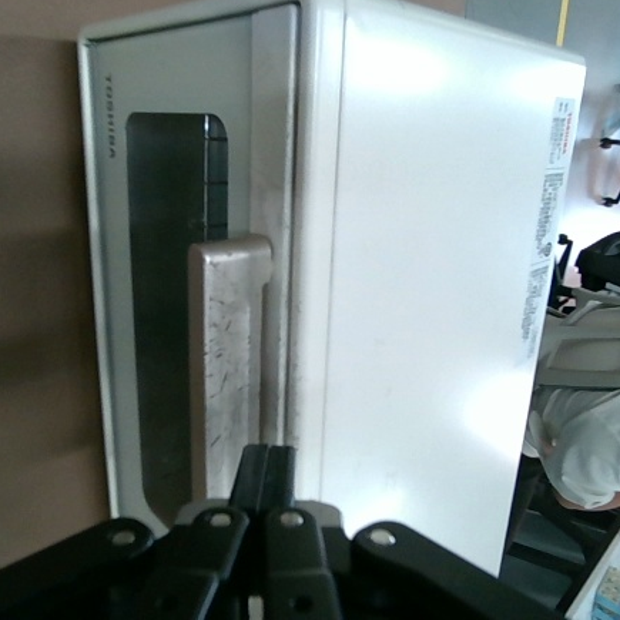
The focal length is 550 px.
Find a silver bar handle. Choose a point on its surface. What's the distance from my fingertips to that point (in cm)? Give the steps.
Where the fingertips would meet: at (277, 467), depth ≈ 15.5 cm
Silver bar handle: at (227, 270), depth ≈ 18.0 cm
Ahead = object depth - fingertip depth = 18.0 - 15.5 = 2.5 cm
Right of the fingertips ≈ -1.8 cm
Down from the fingertips ≈ -5.6 cm
Distance = √(ahead² + right² + down²) = √(2.5² + (-1.8)² + (-5.6)²) = 6.4 cm
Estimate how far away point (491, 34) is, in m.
0.224
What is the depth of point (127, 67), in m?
0.251
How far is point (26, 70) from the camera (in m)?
0.294
